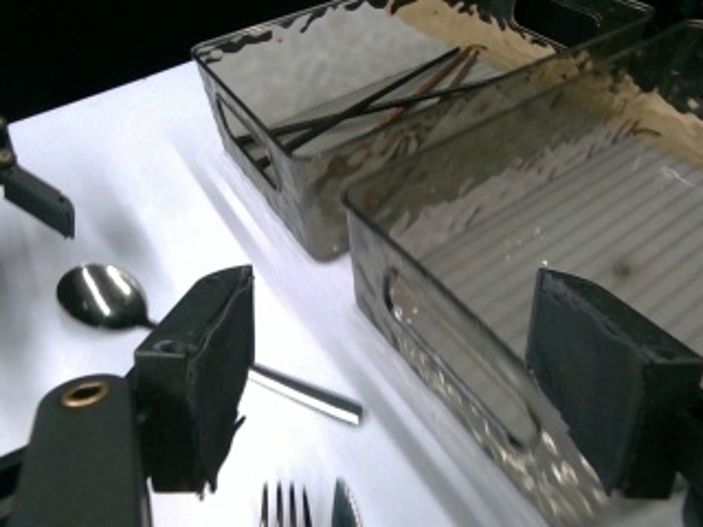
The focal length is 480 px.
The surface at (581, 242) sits 28 cm from the camera.
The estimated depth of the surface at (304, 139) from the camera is 36 cm.
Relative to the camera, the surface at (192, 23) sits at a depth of 55 cm.
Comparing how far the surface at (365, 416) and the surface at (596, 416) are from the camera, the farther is the surface at (365, 416).
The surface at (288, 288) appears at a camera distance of 27 cm.
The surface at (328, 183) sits 24 cm from the camera.
